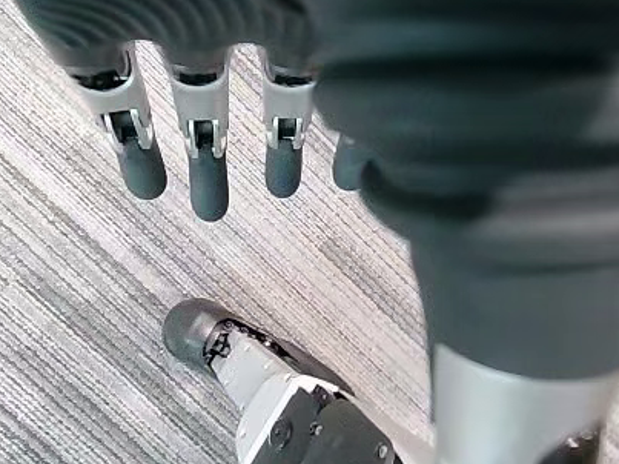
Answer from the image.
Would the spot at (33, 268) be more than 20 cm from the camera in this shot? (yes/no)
yes
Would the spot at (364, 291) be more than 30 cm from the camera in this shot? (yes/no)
yes
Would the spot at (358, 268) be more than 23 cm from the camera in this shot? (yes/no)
yes
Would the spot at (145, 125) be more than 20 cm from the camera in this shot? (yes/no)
no
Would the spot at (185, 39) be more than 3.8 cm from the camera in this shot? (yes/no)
yes
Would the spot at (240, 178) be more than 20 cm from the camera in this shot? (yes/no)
yes
